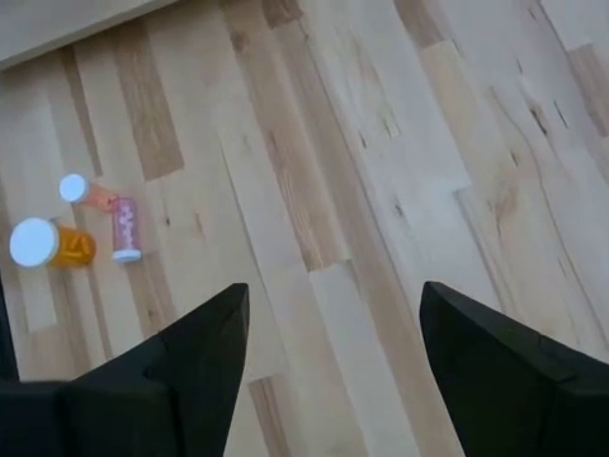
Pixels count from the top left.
Which is closer to the camera if you compare the spot at column 362, row 432 and the spot at column 296, row 57? Answer: spot at column 362, row 432
Compute the depth of the spot at column 279, row 278 in camera coordinates. Answer in cm. Answer: 39.8
Estimate the distance that separates the spot at column 141, row 123 and the spot at column 296, row 57. Answer in cm. Answer: 18.1
the depth at the spot at column 50, row 287 in cm? Answer: 42.6
